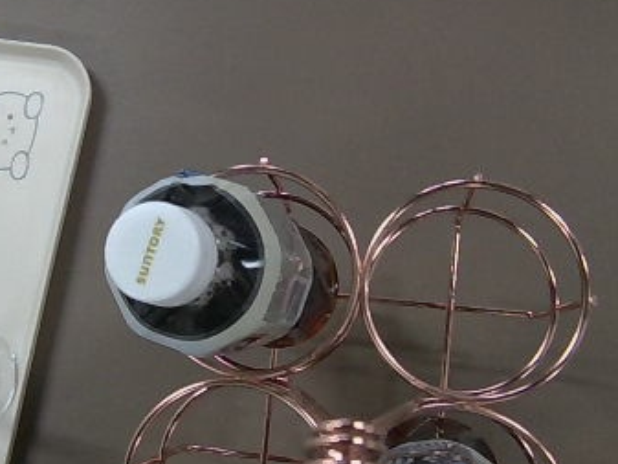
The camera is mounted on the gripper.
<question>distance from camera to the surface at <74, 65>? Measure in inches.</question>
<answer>Around 21.9 in.</answer>
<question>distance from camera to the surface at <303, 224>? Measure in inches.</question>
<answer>Around 20.8 in.</answer>
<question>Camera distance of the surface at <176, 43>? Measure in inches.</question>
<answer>Around 21.9 in.</answer>
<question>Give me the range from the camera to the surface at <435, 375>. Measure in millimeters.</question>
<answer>Around 502 mm.</answer>
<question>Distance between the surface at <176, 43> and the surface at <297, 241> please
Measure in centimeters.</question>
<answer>Around 25.5 cm.</answer>
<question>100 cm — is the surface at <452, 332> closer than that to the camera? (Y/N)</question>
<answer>Y.</answer>
